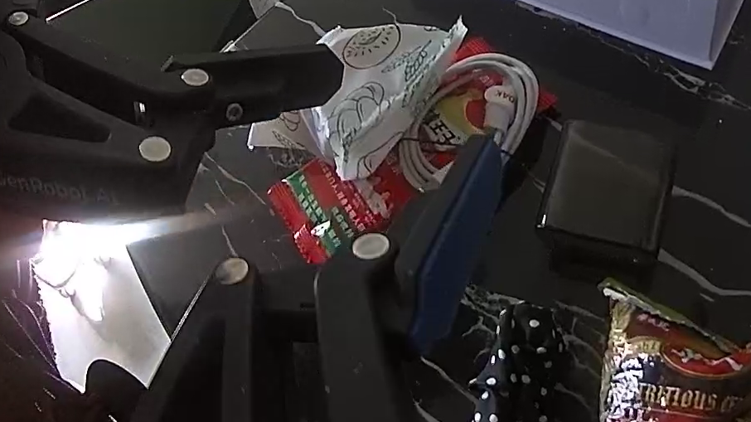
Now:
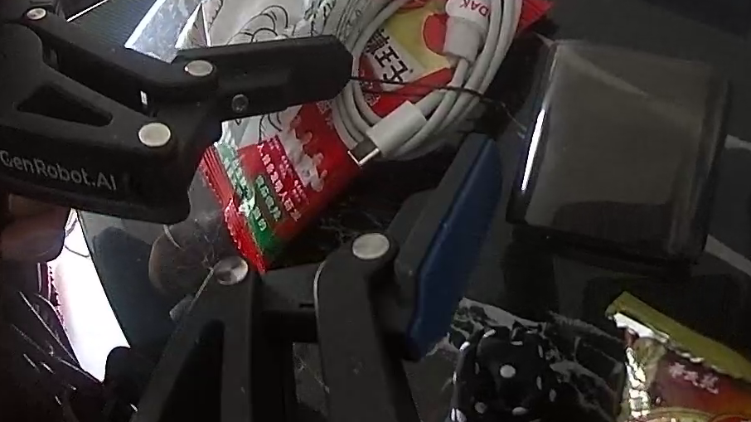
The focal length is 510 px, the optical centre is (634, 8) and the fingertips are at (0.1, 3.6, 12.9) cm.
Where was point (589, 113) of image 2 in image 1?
[583, 169]
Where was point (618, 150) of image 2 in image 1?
[608, 185]
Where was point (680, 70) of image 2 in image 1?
[644, 142]
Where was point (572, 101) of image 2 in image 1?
[572, 162]
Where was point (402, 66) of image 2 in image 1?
[451, 134]
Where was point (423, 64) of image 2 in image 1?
[467, 133]
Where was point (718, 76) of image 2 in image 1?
[669, 144]
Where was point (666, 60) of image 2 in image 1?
[635, 134]
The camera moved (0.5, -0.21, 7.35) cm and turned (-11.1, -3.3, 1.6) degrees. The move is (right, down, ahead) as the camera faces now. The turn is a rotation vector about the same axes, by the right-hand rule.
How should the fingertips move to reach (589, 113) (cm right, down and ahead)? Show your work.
In image 1: (583, 169)
Lens distortion: too large to triangulate
Depth by eye ≈ 11.2 cm
Right of the camera = (x − centre x) × depth / focal length = (589 − 634) × 11.2 / 510 = -1.0 cm
Down from the camera = (y − centre y) × depth / focal length = (113 − 8) × 11.2 / 510 = 2.3 cm
Offset = (right, down, depth) − fingertips = (-1.0, 2.3, 11.2) − (0.1, 3.6, 12.9) = (-1.1, -1.3, -1.7) cm
Between the fingers? maybe
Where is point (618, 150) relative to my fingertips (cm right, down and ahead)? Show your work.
In image 1: (608, 185)
Lens distortion: too large to triangulate
Depth by eye ≈ 10.5 cm
Right of the camera = (x − centre x) × depth / focal length = (618 − 634) × 10.5 / 510 = -0.3 cm
Down from the camera = (y − centre y) × depth / focal length = (150 − 8) × 10.5 / 510 = 2.9 cm
Offset = (right, down, depth) − fingertips = (-0.3, 2.9, 10.5) − (0.1, 3.6, 12.9) = (-0.4, -0.7, -2.4) cm
Between the fingers? maybe
